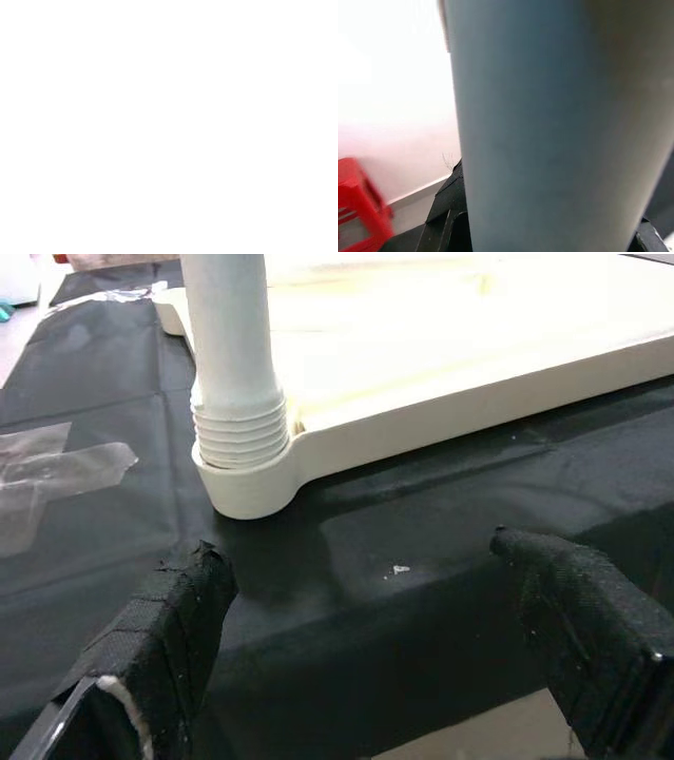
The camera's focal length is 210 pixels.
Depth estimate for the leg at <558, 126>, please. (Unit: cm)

4.2 cm

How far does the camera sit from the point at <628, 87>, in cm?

3.9 cm

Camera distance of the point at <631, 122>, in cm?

4.3 cm

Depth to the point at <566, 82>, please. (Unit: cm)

3.9 cm

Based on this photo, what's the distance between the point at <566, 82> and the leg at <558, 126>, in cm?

0.9 cm

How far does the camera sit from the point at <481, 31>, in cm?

3.9 cm

